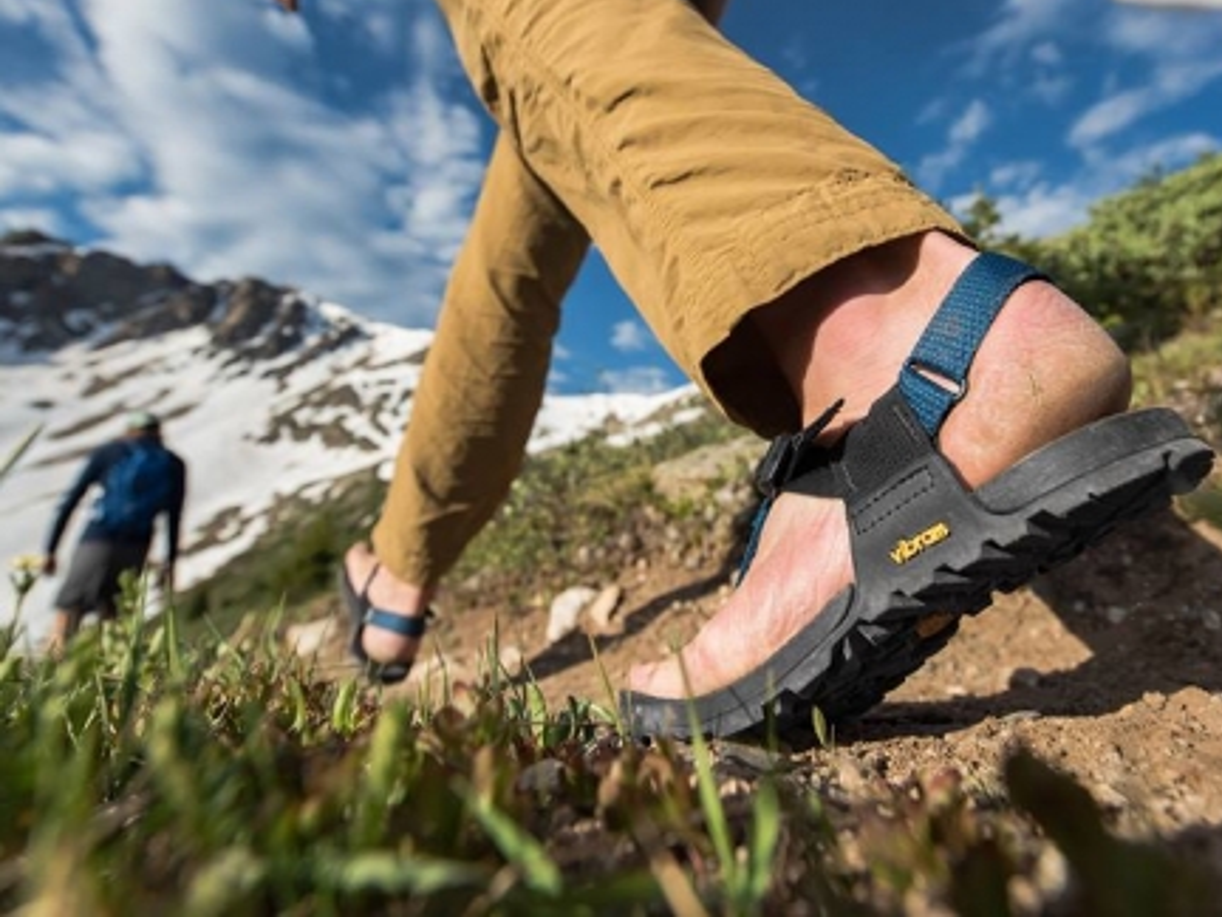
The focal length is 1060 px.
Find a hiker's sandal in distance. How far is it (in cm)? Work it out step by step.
Pixel: (383, 621)
Endpoints: (343, 567), (400, 680)
Size in pixels = √((400 - 343)² + (680 - 567)²) = 127 px
Real size ≈ 19.9 cm
Depth = focal length · real size / size in pixels = 1060 · 19.9 / 127 = 166.1 cm
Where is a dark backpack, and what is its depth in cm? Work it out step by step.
Pixel: (137, 491)
Endpoints: (114, 533), (159, 445)
Size in pixels = √((159 - 114)² + (533 - 445)²) = 99 px
Real size ≈ 45.2 cm
Depth = focal length · real size / size in pixels = 1060 · 45.2 / 99 = 484.0 cm
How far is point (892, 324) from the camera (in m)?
0.932
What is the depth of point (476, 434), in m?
1.586
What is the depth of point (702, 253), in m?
0.933
